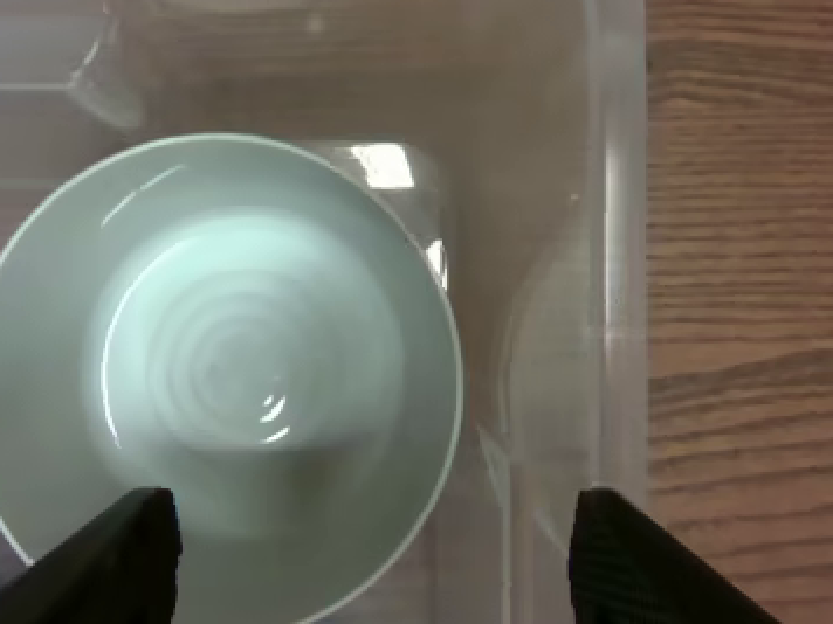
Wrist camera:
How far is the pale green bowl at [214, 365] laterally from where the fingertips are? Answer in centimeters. left 4.5
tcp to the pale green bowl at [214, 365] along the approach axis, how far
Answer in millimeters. 124
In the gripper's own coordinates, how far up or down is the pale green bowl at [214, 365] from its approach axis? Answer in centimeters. down 5.5
